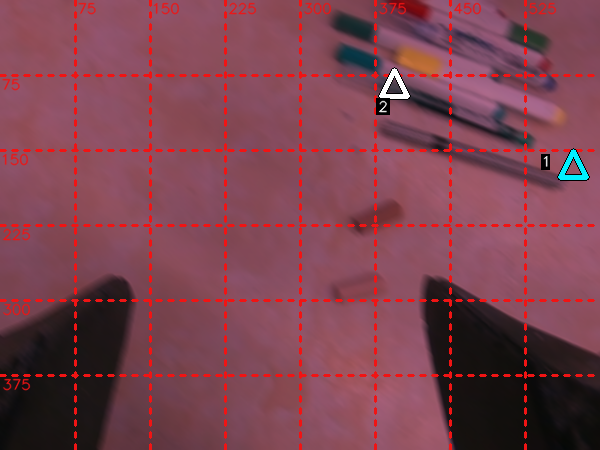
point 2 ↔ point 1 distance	0.14 meters
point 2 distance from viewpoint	0.36 meters
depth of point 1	0.37 meters
